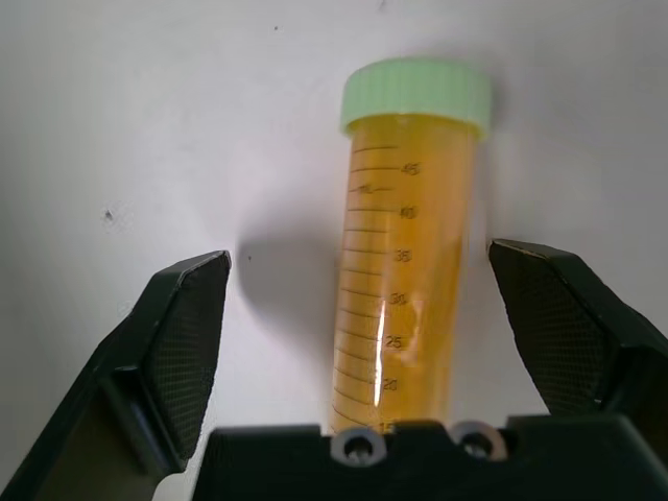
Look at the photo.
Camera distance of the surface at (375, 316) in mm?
roughly 90 mm

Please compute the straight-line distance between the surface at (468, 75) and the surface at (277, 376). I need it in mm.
roughly 88 mm

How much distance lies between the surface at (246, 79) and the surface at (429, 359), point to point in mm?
roughly 86 mm

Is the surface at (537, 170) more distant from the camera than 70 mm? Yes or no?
yes

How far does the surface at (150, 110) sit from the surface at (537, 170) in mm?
roughly 105 mm

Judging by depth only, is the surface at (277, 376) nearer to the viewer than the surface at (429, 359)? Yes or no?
no

